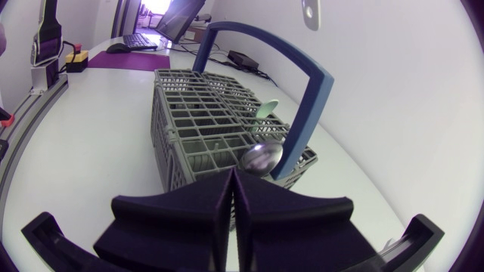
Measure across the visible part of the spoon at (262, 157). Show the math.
Actual size ≈ 2.1 cm
Edges: (251, 146), (273, 168)
Size in the image = √((273 − 251)² + (168 − 146)²) = 31 px
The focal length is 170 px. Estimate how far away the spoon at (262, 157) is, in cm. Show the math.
Depth = focal length × actual size / size in the image = 170 × 2.1 / 31 = 11.5 cm
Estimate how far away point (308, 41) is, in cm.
70.2
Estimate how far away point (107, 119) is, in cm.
27.5
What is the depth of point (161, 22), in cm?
103.5
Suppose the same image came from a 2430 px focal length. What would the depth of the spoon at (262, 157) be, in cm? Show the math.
Depth = focal length × actual size / size in the image = 2430 × 2.1 / 31 = 164.6 cm
